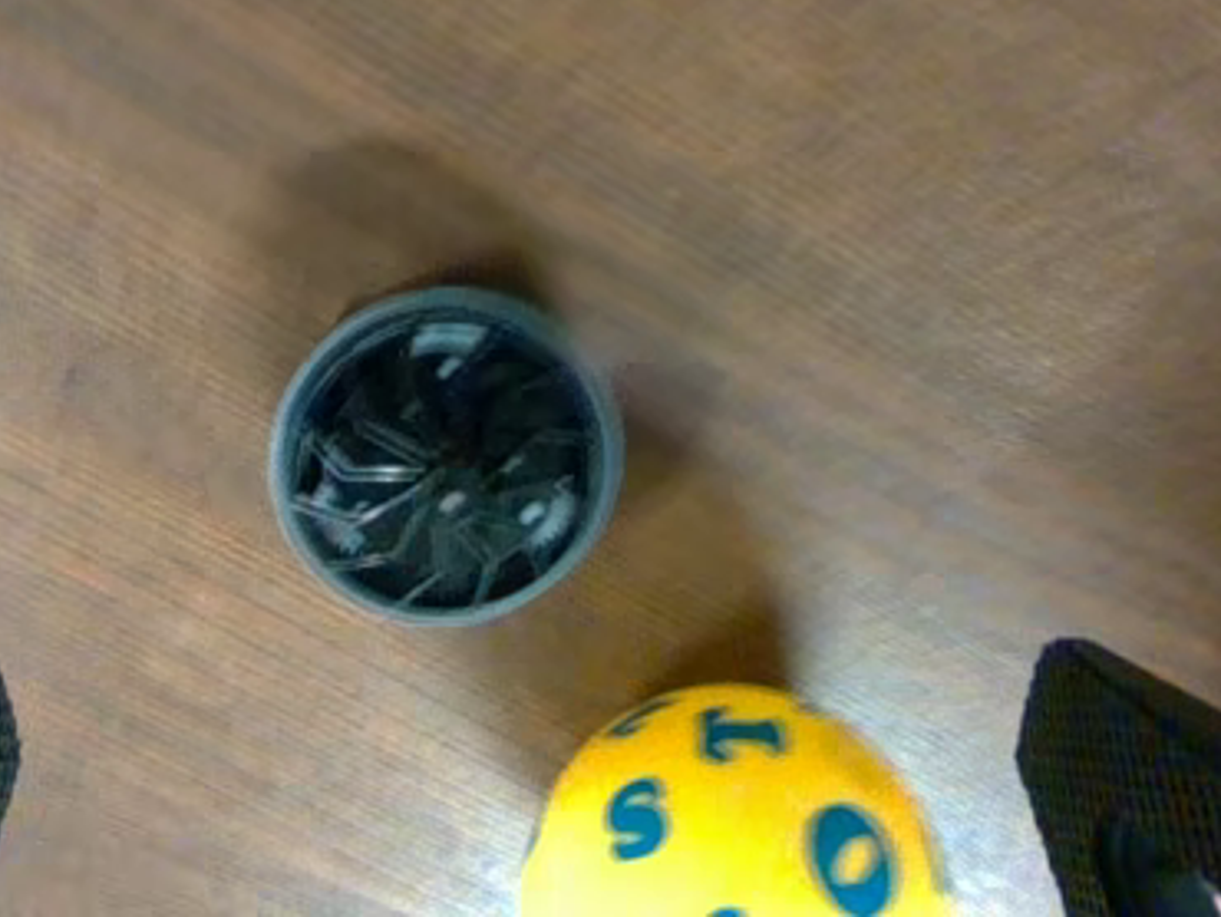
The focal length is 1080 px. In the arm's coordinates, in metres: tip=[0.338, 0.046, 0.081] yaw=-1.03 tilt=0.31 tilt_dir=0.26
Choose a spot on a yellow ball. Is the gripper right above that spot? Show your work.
Yellow ball: pixel (730, 813)
Going straight down, the gripper lands at: (479, 477)
Gap right in the image ≈ 0.035 m
Gap up in the image ≈ -0.042 m
Image right, in the arm's axes = (cos(yaw), sin(yaw)) = (cos(-1.03), sin(-1.03)) = (0.515, -0.857)
Image up, in the arm's axes = (-sin(yaw), cos(yaw)) = (0.857, 0.515)
Move = gap right * image right + gap up * image up = 0.035 * (0.515, -0.857) + (-0.042) * (0.857, 0.515) = (-0.018, -0.052) m
New position = tip + move = (0.338, 0.046) + (-0.018, -0.052) = (0.320, -0.006) m
Length of the move = sqrt((-0.018)^2 + (-0.052)^2) = 0.055 m
Lined up (within 0.02 m)? 0.055 >= 0.02, so no
